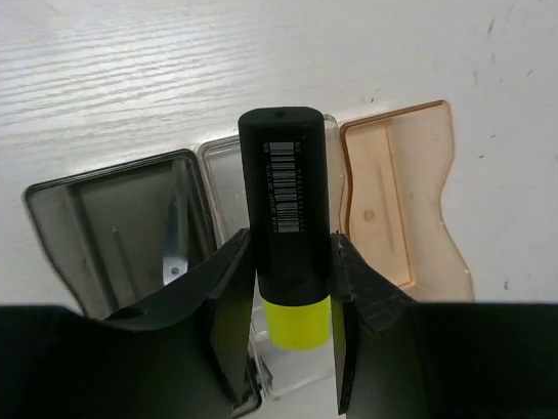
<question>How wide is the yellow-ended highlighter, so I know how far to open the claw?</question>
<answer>~1 in.</answer>
